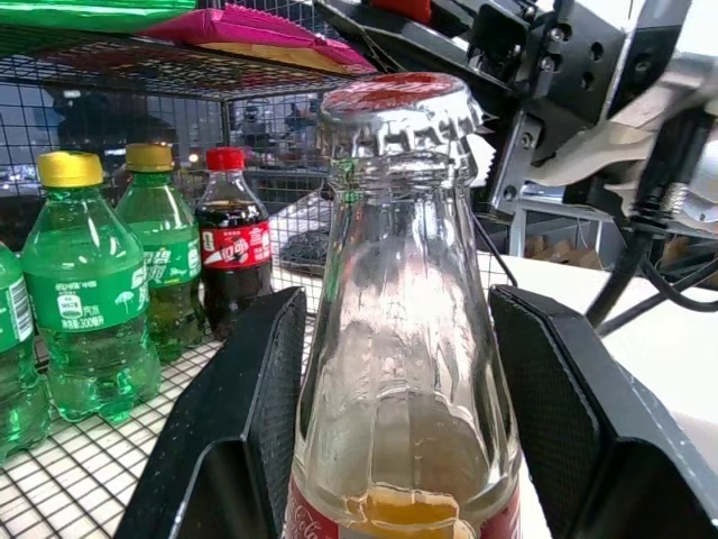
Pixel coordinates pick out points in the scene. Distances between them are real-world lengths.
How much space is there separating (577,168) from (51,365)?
0.312 m

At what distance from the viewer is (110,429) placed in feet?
0.927

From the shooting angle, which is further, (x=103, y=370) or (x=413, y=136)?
(x=103, y=370)

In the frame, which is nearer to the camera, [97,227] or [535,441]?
[535,441]

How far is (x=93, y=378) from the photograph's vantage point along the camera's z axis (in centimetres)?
27.2

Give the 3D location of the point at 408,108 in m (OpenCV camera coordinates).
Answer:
(0.008, -0.029, 0.080)

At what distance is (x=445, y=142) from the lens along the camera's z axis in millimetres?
83

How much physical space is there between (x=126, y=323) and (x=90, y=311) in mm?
24

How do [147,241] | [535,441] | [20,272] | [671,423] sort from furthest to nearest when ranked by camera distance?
[147,241] > [20,272] > [535,441] > [671,423]

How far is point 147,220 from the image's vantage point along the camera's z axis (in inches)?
12.63

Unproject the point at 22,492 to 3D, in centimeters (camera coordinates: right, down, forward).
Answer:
(-18.0, 11.7, 23.1)

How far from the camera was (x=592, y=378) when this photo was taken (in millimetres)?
64

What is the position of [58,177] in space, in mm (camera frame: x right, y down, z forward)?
(-170, -52, 244)

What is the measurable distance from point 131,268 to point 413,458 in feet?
0.799

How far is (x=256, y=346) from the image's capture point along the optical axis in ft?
0.252

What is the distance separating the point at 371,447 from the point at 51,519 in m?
0.221

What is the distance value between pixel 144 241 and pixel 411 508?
29.8 cm

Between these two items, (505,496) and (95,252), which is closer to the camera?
(505,496)

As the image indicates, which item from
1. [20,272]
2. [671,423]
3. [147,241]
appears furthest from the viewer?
[147,241]

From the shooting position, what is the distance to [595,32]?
14.1 centimetres

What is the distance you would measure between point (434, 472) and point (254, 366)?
40 millimetres

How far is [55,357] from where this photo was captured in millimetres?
266

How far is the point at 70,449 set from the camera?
0.864ft
